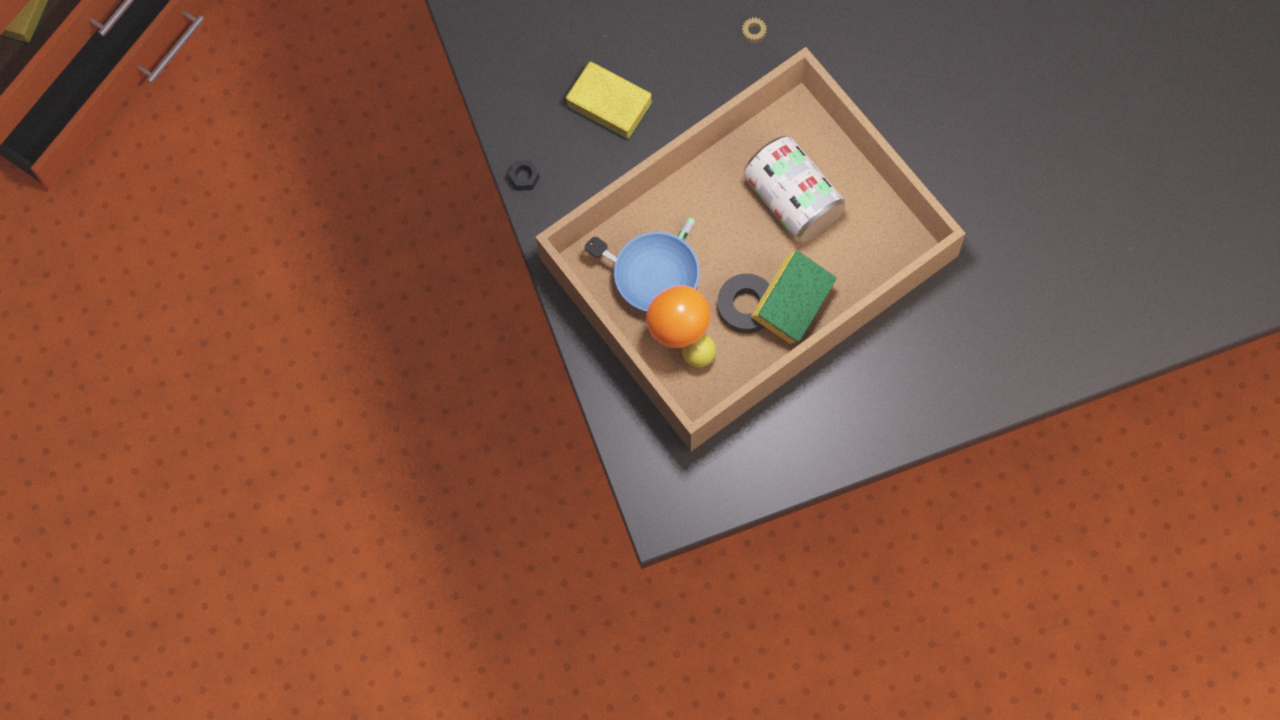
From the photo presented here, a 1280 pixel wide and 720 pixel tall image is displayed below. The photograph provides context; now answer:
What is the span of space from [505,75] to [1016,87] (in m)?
0.63

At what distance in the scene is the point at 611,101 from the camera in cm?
263.0

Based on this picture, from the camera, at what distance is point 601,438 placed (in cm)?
253.6

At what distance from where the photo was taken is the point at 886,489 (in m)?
3.24

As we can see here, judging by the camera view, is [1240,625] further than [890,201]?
Yes

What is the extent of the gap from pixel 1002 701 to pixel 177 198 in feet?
4.87

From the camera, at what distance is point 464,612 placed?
3.20 m

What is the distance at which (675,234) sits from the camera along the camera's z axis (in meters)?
2.61

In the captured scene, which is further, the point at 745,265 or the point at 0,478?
the point at 0,478

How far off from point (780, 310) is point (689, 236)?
16.0 centimetres

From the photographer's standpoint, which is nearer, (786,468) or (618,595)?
(786,468)

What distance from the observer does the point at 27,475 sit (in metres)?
3.29

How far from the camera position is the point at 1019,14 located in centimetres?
268.6

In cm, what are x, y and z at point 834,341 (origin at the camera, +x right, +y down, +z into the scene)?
(22.8, -2.2, 254.1)

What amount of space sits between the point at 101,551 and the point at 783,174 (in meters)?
1.30

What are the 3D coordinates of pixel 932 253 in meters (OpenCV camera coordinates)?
(0.339, -0.123, 2.515)

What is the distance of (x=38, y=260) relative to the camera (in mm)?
3391
